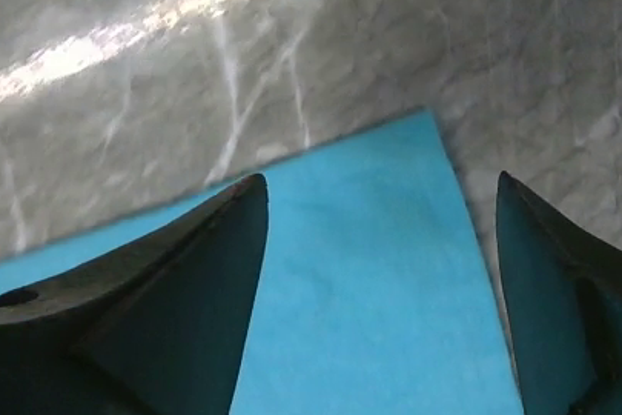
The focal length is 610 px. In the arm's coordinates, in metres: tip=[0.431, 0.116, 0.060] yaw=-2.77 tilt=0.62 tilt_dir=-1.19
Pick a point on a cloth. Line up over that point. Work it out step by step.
Cloth: pixel (377, 386)
Going straight down, the gripper lands at: (387, 141)
Error right in the image ~ -0.005 m
Error up in the image ~ -0.093 m
Image right, in the arm's axes = (cos(yaw), sin(yaw)) = (cos(-2.77), sin(-2.77)) = (-0.932, -0.363)
Image up, in the arm's axes = (-sin(yaw), cos(yaw)) = (0.363, -0.932)
Move = error right * image right + error up * image up = -0.005 * (-0.932, -0.363) + (-0.093) * (0.363, -0.932) = (-0.029, 0.088) m
Goal = tip + move = (0.431, 0.116) + (-0.029, 0.088) = (0.402, 0.204) m
Distance to move = sqrt((-0.029)**2 + 0.088**2) = 0.093 m
Lined up already (within 0.02 m)? 0.093 >= 0.02, so no
